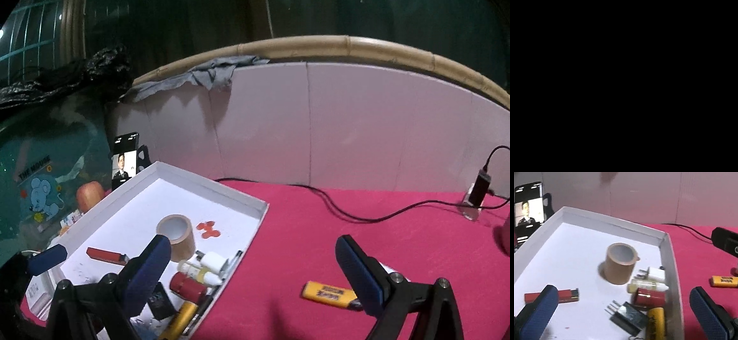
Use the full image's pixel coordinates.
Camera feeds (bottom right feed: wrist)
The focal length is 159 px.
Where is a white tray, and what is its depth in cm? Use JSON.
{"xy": [666, 271], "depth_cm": 28.2}
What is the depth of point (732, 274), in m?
0.287
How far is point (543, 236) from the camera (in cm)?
28.4
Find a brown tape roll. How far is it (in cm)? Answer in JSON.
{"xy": [619, 263], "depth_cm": 22.9}
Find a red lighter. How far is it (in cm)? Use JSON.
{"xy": [564, 295], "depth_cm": 19.9}
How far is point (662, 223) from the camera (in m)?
0.471
